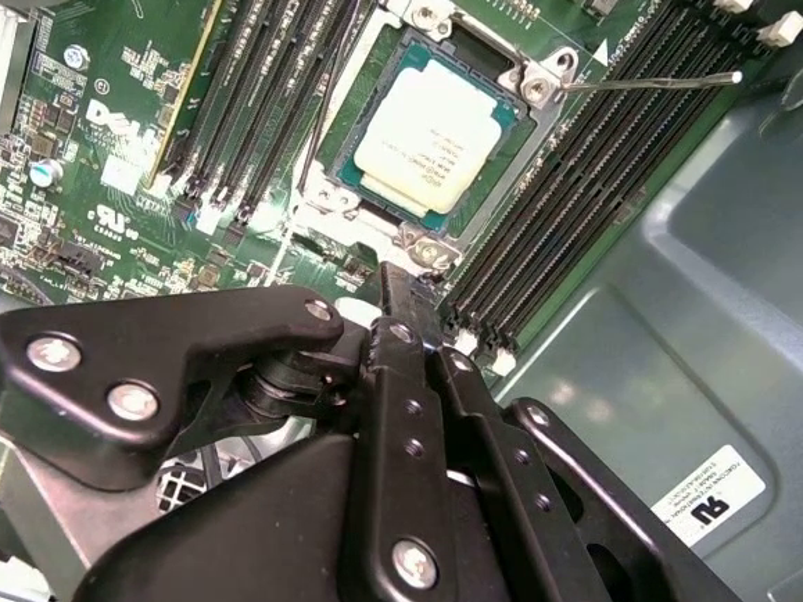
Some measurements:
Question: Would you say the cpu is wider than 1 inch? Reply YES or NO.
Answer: YES

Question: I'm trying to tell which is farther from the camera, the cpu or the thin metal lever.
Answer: the cpu

